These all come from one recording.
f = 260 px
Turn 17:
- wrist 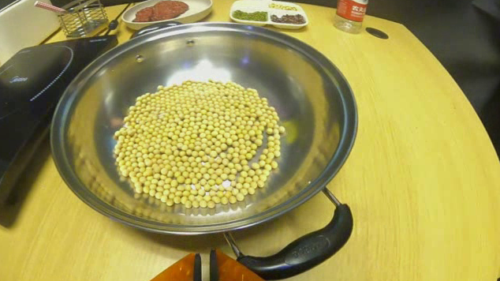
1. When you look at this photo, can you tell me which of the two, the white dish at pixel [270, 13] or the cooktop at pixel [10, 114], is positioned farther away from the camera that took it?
white dish
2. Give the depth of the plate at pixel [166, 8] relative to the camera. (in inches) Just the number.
18.8
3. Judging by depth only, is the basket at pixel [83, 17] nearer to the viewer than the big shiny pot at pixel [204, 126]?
No
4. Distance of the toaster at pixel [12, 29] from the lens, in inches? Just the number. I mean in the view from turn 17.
12.7
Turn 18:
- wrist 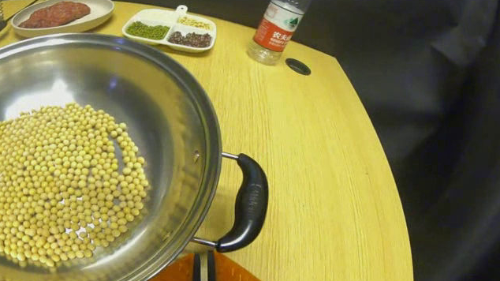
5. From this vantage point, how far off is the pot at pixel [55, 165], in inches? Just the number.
6.3
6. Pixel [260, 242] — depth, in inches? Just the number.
8.0
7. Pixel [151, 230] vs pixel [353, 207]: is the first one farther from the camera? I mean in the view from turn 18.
No
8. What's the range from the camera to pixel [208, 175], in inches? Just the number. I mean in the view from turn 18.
5.9
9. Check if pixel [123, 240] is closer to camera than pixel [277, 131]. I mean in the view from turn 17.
Yes
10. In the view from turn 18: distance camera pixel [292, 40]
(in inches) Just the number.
22.7
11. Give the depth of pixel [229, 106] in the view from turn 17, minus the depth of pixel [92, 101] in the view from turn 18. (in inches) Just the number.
2.3
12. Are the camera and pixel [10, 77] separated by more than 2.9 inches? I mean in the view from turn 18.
Yes
